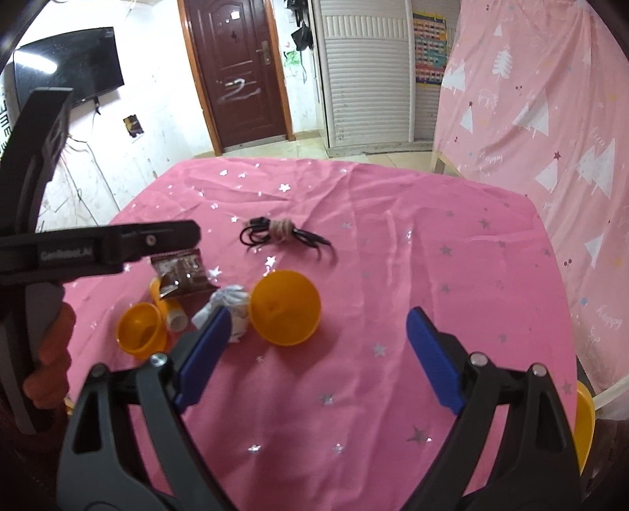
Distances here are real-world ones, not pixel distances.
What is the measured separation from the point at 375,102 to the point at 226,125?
1.585 metres

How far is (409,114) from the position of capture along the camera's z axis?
1745 millimetres

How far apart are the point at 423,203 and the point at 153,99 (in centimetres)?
245.8

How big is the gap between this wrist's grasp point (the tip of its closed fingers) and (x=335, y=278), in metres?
0.047

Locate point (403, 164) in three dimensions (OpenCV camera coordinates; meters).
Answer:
(0.686, -0.680, 1.804)

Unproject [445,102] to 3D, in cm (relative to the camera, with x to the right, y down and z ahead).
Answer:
(78.5, -90.5, 115.8)

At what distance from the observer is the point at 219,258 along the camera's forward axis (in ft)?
0.652

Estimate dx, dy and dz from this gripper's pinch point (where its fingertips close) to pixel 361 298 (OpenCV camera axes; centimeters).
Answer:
(2.7, -0.3, 2.9)

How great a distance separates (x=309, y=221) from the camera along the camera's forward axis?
0.220 metres

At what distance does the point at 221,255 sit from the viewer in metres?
0.201

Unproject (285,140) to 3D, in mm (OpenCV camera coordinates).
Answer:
(-362, -1165, 2426)

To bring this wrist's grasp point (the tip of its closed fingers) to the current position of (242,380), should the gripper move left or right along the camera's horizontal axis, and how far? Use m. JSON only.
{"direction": "left", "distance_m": 0.046}

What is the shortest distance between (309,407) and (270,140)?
269.3cm

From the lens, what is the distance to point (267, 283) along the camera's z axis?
13.0 cm

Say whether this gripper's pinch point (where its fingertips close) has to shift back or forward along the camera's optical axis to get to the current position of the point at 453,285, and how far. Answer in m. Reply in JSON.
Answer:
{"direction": "forward", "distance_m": 0.025}

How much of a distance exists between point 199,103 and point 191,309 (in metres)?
2.678

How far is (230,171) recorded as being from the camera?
32.0 centimetres

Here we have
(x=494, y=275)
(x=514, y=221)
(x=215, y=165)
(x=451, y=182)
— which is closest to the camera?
(x=494, y=275)

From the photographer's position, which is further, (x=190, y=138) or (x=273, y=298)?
(x=190, y=138)

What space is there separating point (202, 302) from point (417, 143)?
2.247 metres

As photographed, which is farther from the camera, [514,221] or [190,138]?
[190,138]

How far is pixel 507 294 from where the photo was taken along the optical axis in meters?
0.140

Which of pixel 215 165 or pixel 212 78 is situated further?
pixel 212 78

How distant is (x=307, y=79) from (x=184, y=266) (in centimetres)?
242.5

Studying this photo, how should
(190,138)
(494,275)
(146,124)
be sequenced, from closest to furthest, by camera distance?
1. (494,275)
2. (146,124)
3. (190,138)

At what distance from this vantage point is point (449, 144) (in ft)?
4.123

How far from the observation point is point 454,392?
0.061m
